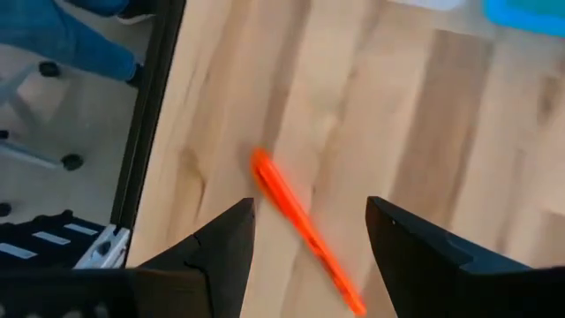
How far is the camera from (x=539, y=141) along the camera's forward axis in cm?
18.7

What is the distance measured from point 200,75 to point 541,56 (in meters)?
0.23

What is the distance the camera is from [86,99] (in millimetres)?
980

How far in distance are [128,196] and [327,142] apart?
16.4cm

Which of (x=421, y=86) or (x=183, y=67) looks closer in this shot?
(x=421, y=86)

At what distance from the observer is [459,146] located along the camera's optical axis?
19.3 cm

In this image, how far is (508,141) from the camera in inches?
7.45

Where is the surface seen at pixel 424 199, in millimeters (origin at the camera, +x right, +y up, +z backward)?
(94, -27, -197)

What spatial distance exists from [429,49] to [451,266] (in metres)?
0.18

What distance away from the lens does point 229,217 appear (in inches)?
3.38

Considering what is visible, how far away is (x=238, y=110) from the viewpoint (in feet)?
0.69

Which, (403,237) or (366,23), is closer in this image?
(403,237)

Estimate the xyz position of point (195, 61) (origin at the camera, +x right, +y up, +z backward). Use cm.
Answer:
(-7.0, 7.5, -21.5)

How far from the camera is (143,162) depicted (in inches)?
8.83

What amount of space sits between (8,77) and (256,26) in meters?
1.30

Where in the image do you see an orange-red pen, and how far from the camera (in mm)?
(300, 220), 203 mm

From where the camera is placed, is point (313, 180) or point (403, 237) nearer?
point (403, 237)

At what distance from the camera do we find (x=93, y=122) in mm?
979
